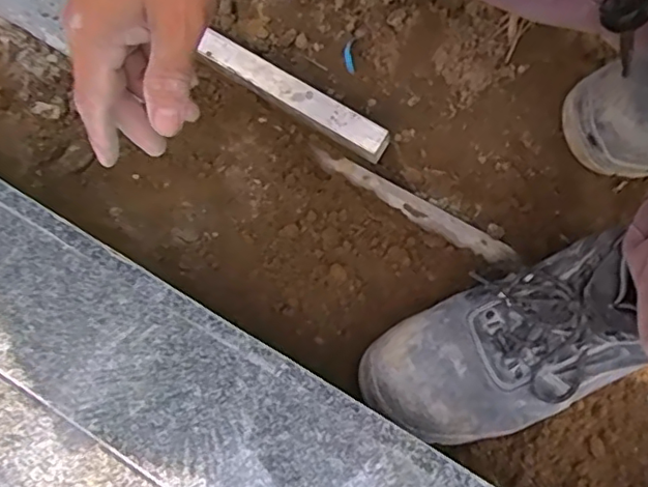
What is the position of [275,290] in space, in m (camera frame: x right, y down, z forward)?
(-0.041, 0.040, 0.501)

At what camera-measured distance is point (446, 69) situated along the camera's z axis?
0.567 metres

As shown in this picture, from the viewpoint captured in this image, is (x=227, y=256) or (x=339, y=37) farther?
(x=339, y=37)

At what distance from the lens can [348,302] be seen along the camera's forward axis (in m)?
0.501

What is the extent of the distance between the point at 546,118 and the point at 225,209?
31.8cm

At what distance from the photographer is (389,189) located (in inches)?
21.72

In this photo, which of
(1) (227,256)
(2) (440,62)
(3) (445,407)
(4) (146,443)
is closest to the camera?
(4) (146,443)

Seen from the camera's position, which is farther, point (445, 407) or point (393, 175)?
point (393, 175)

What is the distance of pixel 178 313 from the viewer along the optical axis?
377 mm

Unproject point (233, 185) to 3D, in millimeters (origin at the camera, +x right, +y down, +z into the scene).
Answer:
(-84, -54, 551)

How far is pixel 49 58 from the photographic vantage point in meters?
0.599

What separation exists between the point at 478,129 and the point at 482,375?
0.822 feet

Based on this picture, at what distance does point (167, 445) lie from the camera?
1.144 feet

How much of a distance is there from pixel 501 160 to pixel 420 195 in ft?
0.280

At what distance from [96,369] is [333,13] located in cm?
39.9

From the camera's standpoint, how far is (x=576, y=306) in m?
0.397

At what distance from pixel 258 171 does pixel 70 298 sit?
23.0 cm

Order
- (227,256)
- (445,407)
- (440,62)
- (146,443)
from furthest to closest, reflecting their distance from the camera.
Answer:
(440,62) → (227,256) → (445,407) → (146,443)

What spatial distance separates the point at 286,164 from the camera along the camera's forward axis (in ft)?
1.837

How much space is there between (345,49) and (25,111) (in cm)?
31.3

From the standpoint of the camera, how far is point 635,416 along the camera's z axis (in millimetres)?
482

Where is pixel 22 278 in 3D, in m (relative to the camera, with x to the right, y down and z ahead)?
(-0.197, 0.023, 0.386)

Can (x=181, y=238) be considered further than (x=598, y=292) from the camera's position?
Yes
